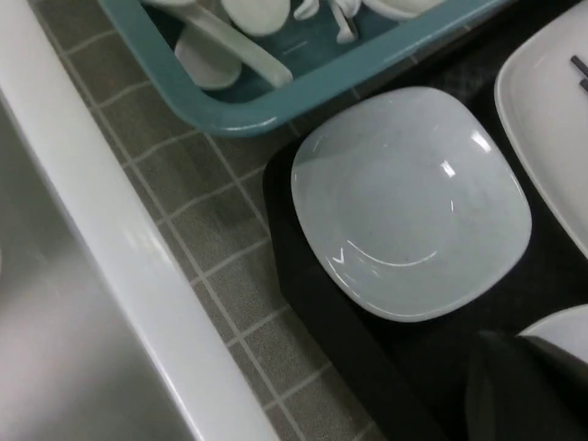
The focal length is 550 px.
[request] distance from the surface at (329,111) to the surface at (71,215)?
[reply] ~209 mm.
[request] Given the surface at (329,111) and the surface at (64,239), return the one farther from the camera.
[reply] The surface at (329,111).
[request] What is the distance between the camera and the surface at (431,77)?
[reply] ~353 mm.
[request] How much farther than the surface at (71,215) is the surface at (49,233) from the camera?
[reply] ~133 mm.
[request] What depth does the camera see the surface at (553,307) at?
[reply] ~327 mm.
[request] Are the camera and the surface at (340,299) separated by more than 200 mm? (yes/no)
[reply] Yes.
